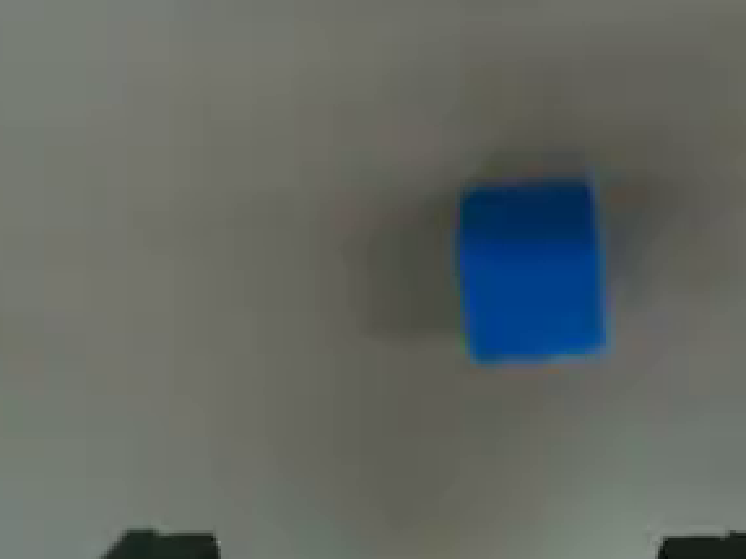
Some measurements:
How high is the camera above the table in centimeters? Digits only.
34.9
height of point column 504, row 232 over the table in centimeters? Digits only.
3.9
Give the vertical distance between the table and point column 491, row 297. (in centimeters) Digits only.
5.2
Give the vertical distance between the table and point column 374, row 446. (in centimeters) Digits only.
0.0
